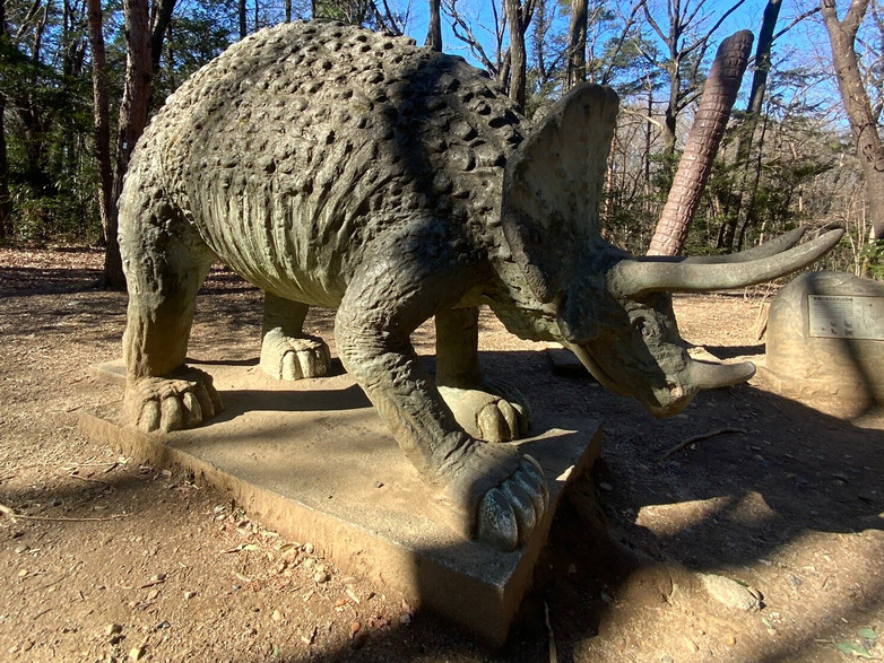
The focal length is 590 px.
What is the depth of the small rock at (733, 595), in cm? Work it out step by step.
Edge pixels: (697, 575), (761, 602)
True size ≈ 24.0 cm
Apparent size = √((761 − 697)² + (602 − 575)²) = 69 px
Depth = focal length × true size ÷ apparent size = 590 × 24.0 ÷ 69 = 205.2 cm
